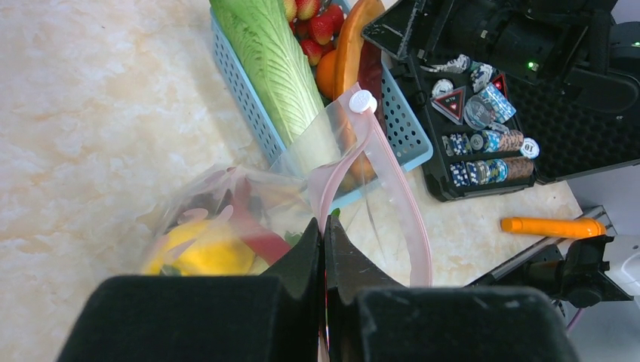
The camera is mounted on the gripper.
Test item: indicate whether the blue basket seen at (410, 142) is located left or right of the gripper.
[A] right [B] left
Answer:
[A]
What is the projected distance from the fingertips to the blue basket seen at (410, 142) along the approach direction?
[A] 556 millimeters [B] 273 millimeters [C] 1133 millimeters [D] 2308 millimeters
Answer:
[B]
